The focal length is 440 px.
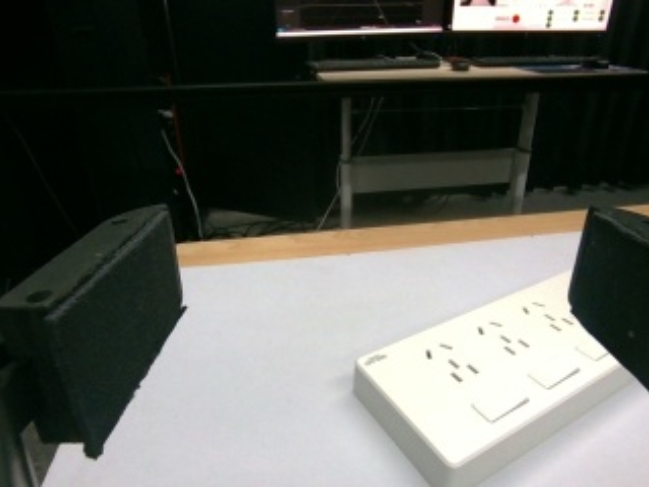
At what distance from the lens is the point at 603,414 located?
24.8 cm

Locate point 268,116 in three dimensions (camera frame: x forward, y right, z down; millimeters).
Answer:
(1879, -234, -538)

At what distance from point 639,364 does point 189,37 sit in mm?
2043

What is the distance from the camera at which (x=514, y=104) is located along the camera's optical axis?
2.103 m

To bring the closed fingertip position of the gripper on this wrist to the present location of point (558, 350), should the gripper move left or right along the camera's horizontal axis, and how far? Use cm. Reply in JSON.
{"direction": "right", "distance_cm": 13.1}

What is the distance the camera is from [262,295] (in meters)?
0.380

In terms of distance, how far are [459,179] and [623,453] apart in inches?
71.81

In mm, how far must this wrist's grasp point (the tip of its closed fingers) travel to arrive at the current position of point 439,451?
142

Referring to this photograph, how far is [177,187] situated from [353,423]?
182.6cm

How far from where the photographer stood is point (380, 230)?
0.525m

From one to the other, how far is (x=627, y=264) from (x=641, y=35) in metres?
2.717

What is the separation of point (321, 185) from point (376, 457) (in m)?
1.817

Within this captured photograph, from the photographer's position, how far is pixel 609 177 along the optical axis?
244.6cm

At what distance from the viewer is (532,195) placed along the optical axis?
243.1cm

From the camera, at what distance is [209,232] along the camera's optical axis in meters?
2.111

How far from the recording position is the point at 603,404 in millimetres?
255

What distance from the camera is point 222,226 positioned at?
2.183 metres

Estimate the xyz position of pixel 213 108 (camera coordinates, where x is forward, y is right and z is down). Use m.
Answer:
(1.909, -0.472, -0.580)

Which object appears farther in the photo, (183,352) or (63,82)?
(63,82)

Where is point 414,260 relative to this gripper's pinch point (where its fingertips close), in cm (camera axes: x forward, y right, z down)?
(31.8, 7.4, 1.5)

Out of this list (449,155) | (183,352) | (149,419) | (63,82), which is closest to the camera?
(149,419)

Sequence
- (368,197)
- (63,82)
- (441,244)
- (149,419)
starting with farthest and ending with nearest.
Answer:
1. (368,197)
2. (63,82)
3. (441,244)
4. (149,419)

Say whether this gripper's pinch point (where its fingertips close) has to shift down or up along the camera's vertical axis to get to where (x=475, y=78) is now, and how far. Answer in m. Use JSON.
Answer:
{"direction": "up", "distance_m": 0.457}

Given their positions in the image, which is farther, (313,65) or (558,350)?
(313,65)

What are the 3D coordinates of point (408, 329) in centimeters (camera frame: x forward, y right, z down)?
(33.0, 6.4, 6.5)

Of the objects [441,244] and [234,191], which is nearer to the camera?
[441,244]

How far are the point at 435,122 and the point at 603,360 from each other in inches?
79.37
